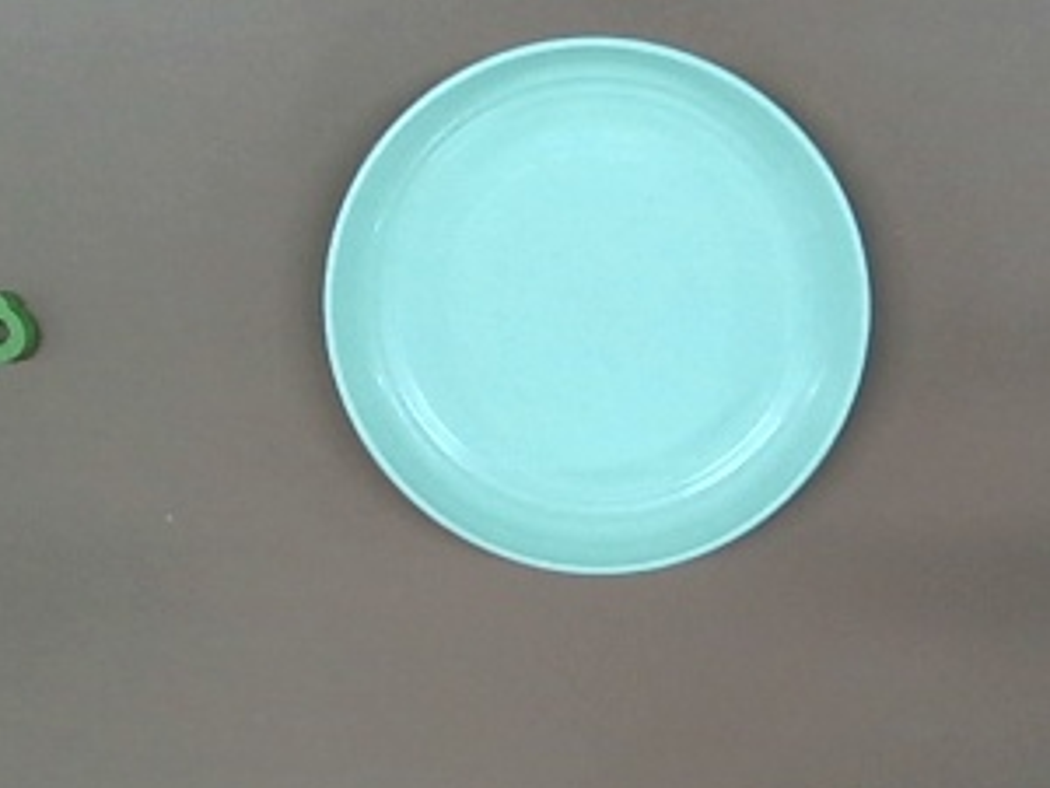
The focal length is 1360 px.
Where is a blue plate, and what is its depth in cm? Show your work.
Pixel: (603, 285)
Edges: (327, 306), (869, 306)
Span in pixels = 869 - 327 = 542 px
Actual span ~ 19.7 cm
Depth = focal length * actual span / span in pixels = 1360 * 19.7 / 542 = 49.4 cm
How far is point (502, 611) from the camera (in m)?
0.553
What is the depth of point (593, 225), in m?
0.503
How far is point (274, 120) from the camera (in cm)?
49.7
